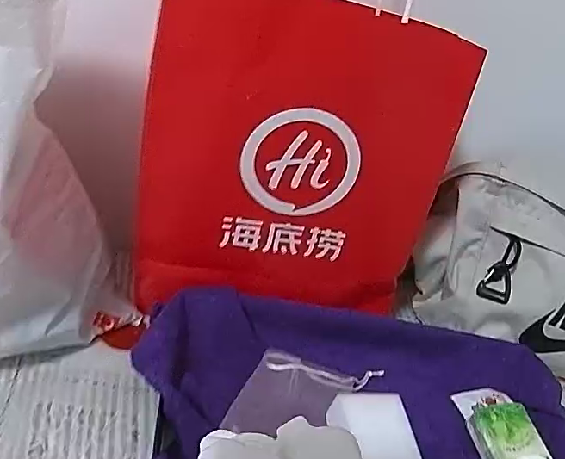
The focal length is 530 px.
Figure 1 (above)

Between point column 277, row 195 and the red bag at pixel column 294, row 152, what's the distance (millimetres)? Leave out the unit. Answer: 36
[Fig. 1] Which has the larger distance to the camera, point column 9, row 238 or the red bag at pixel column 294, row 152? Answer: red bag at pixel column 294, row 152
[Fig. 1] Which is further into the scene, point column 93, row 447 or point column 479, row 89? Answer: point column 479, row 89
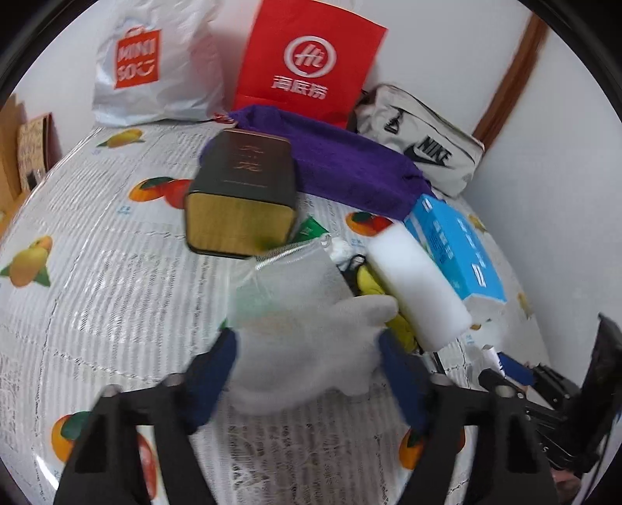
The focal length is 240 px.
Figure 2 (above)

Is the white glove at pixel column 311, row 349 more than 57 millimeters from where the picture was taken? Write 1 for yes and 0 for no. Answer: 1
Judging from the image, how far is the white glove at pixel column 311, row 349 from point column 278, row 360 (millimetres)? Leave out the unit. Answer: 19
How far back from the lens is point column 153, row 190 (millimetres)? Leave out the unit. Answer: 204
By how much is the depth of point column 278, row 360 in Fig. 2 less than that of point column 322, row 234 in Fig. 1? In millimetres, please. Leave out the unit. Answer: 288
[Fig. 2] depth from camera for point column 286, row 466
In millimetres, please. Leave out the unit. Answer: 107
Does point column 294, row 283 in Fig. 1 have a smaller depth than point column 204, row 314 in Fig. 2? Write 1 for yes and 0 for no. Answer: 0
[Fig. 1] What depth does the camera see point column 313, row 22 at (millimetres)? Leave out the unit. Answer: 332
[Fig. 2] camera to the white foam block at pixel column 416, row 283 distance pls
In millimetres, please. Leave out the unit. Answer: 128
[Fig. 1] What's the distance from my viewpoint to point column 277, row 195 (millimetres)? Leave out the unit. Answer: 394
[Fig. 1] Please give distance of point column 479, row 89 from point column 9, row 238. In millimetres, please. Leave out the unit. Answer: 454
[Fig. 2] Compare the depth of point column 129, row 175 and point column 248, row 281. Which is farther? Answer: point column 129, row 175
